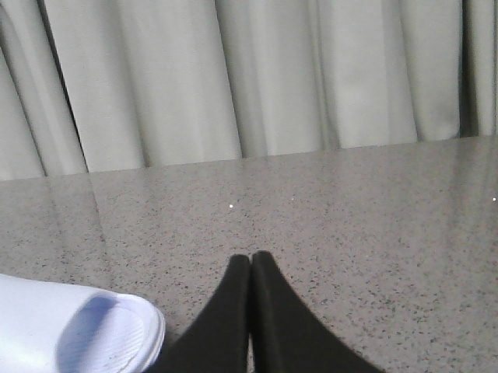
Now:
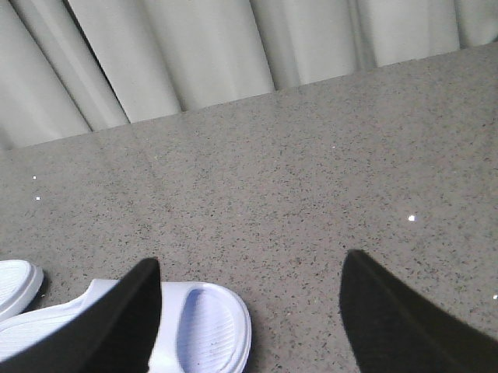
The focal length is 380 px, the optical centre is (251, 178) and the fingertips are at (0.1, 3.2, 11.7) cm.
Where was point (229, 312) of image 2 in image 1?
[141, 322]
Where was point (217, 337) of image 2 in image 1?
[119, 350]
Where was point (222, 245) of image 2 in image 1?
[153, 272]
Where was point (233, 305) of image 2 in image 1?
[147, 313]
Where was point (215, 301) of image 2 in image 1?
[129, 314]
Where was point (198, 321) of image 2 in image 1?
[100, 334]
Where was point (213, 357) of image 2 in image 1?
[106, 370]
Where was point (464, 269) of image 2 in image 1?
[423, 301]
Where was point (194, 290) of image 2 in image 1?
[101, 298]
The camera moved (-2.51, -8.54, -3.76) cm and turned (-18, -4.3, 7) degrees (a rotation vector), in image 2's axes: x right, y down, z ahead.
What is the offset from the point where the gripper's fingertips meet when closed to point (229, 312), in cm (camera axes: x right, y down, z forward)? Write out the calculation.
In image 1: (141, 322)
Lens distortion: small
With the camera's turn undone = (141, 322) rotated by (18, 4.3, -7) degrees = (188, 205)
Disparity in y = 205 - 312 = -107 px
Pixels from centre = 205 - 178 = 27 px
Depth = (focal length * move down - pixels from centre * move ahead) / disparity = (380 * (-8.54) - 27 * (-3.76)) / (-107) = (-3245.2 - (-101.52)) / (-107) = -3143.68 / (-107) = 29.4 cm
Right of the camera = (x - centre x) * depth / focal length = (229 - 251) * 29.4 / 380 = -1.7 cm
Down from the camera = (y - centre y) * depth / focal length = (312 - 178) * 29.4 / 380 = 10.4 cm
Offset = (right, down, depth) - fingertips = (-1.7, 10.4, 29.4) - (0.1, 3.2, 11.7) = (-1.8, 7.2, 17.7) cm
Would the fingertips close on that exact spot? no
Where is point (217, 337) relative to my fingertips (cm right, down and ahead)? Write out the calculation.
In image 1: (119, 350)
Lens distortion: small
With the camera's turn undone = (119, 350) rotated by (18, 4.3, -7) degrees = (173, 230)
Disparity in y = 230 - 337 = -107 px
Pixels from centre = 230 - 178 = 52 px
Depth = (focal length * move down - pixels from centre * move ahead) / disparity = (380 * (-8.54) - 52 * (-3.76)) / (-107) = (-3245.2 - (-195.52)) / (-107) = -3049.68 / (-107) = 28.5 cm
Right of the camera = (x - centre x) * depth / focal length = (217 - 251) * 28.5 / 380 = -2.5 cm
Down from the camera = (y - centre y) * depth / focal length = (337 - 178) * 28.5 / 380 = 11.9 cm
Offset = (right, down, depth) - fingertips = (-2.5, 11.9, 28.5) - (0.1, 3.2, 11.7) = (-2.6, 8.7, 16.8) cm
Would the fingertips close on that exact spot? no
